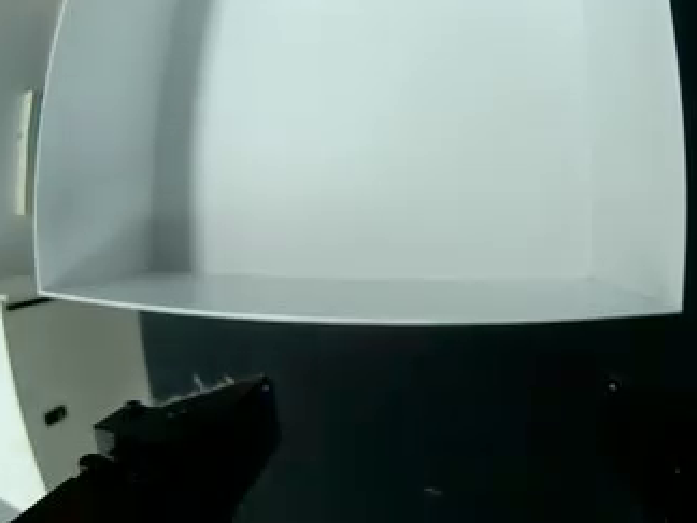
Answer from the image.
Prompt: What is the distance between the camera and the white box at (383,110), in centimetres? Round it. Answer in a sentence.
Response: In this image, the depth of the white box at (383,110) is roughly 34 cm.

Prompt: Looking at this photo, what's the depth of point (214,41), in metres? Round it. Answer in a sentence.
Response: Measured from the camera, point (214,41) is 0.36 m away.

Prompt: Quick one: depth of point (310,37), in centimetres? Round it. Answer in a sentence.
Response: The distance between the lens and point (310,37) is 34 cm.

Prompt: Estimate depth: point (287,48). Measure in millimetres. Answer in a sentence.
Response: From where the picture was taken, point (287,48) is about 345 mm away.

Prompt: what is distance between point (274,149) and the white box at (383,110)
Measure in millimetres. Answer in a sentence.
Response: The 3D distance between point (274,149) and the white box at (383,110) comes to 92 mm.

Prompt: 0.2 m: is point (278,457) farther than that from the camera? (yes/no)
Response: Yes.

